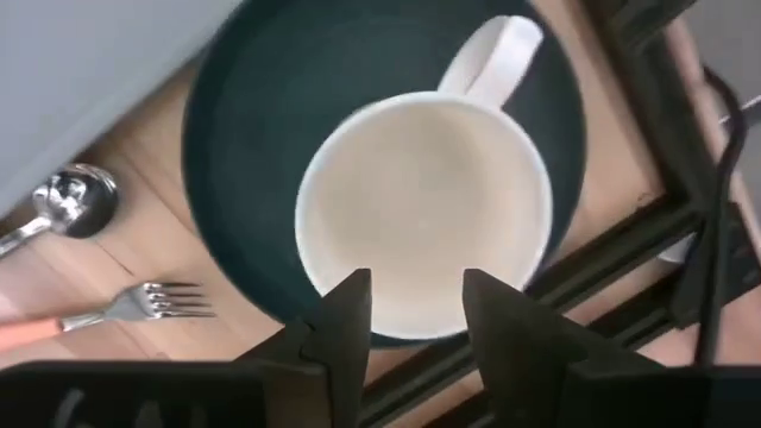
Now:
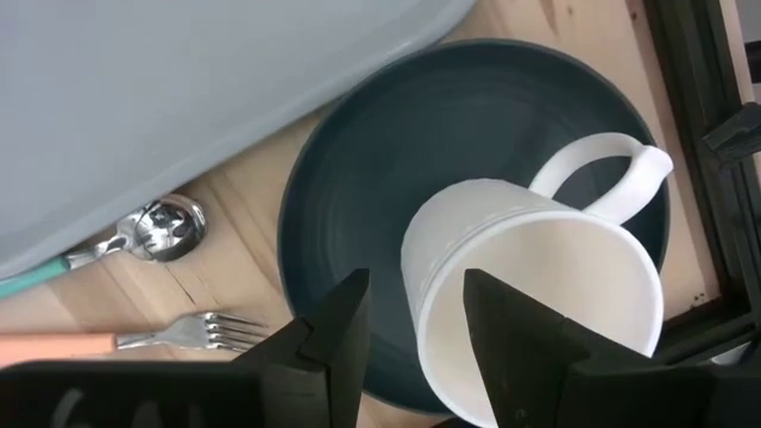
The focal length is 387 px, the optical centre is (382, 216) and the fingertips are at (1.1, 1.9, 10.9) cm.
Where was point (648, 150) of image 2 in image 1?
[514, 20]
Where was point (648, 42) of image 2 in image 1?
out of view
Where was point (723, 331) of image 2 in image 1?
[666, 224]
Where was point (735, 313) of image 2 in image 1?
[675, 206]
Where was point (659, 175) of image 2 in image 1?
[529, 44]
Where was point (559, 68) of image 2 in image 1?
out of view
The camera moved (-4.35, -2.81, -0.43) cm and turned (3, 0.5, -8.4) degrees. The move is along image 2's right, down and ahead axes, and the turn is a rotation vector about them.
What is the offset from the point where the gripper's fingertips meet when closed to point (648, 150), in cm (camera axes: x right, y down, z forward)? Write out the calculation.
Same point in image 1: (514, 20)
Lens distortion: small
With the camera's turn undone = (514, 20) rotated by (-3, -0.5, 8.4) degrees = (532, 66)
Disparity in x = 532 - 648 = -116 px
Pixels from centre = 532 - 382 = 150 px
Depth = (focal length * move right - pixels from centre * move ahead) / disparity = (387 * (-4.35) - 150 * (-0.43)) / (-116) = (-1683.45 - (-64.5)) / (-116) = -1618.95 / (-116) = 14.0 cm
Right of the camera: about 9.8 cm
Down from the camera: about -2.4 cm
From the fingertips = (right, down, depth) - fingertips = (9.8, -2.4, 14.0) - (1.1, 1.9, 10.9) = (8.7, -4.3, 3.1) cm
Between the fingers? no
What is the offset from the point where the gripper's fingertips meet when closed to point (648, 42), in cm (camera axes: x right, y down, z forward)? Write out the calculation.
Same point in image 1: out of view, so can't triangulate
Depth: about 20.4 cm
Right of the camera: about 14.2 cm
Down from the camera: about -9.3 cm
From the fingertips = (right, down, depth) - fingertips = (14.2, -9.3, 20.4) - (1.1, 1.9, 10.9) = (13.1, -11.2, 9.5) cm
Between the fingers? no
